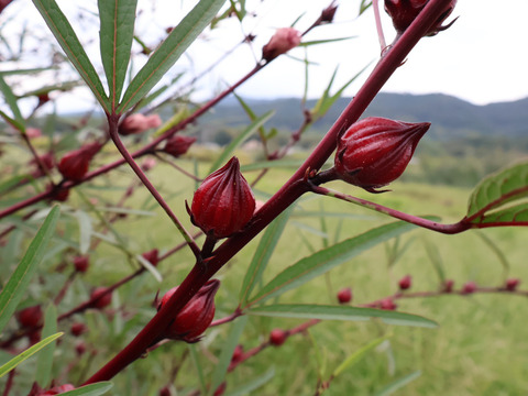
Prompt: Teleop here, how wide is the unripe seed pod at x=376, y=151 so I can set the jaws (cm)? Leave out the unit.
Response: 2.6

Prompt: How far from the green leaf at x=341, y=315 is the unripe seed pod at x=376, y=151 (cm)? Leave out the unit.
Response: 10.9

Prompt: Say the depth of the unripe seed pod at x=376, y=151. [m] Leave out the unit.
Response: 0.226

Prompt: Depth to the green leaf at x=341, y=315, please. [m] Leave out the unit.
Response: 0.303

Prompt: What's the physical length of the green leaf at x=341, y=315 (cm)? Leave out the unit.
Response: 9.7

